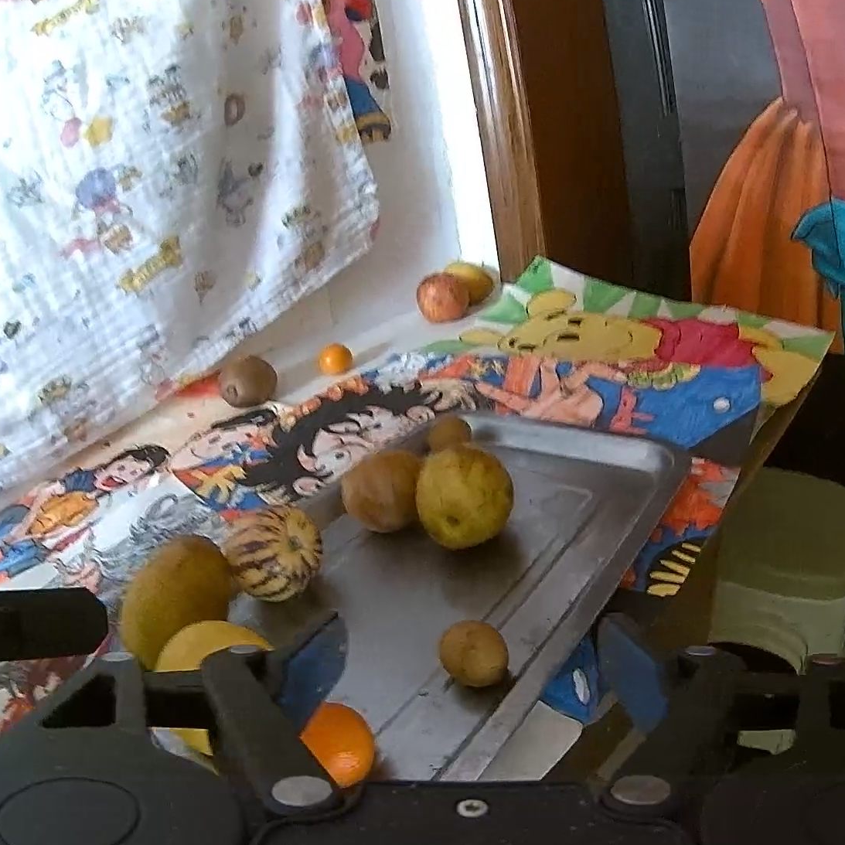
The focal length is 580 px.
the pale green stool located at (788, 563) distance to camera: 23.8 in
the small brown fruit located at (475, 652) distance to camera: 8.6 in
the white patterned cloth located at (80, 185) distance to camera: 14.5 in
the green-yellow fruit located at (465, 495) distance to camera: 11.0 in
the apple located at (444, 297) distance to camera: 25.6 in
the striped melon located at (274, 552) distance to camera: 10.5 in
